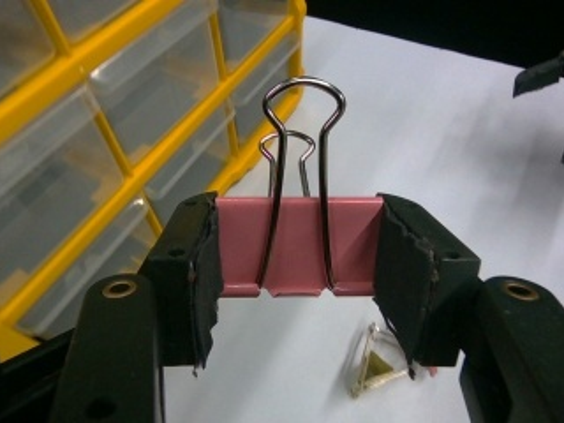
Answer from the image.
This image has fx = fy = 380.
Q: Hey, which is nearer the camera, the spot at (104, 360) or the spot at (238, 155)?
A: the spot at (104, 360)
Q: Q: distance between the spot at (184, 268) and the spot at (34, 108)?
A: 16.5 cm
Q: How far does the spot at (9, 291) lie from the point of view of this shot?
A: 21.2 cm
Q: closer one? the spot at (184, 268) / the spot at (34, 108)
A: the spot at (184, 268)
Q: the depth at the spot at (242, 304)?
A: 34.0 cm
